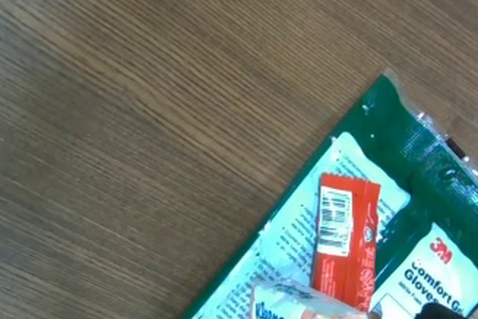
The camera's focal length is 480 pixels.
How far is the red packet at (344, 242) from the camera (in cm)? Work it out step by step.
Physical size ≈ 2.8 cm
Endpoints: (318, 240), (375, 245)
Size in pixels = √((375 - 318)² + (245 - 240)²) = 57 px
Depth = focal length × physical size / size in pixels = 480 × 2.8 / 57 = 23.6 cm
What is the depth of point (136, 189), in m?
0.235
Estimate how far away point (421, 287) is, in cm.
25.4
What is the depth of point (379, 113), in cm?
25.8
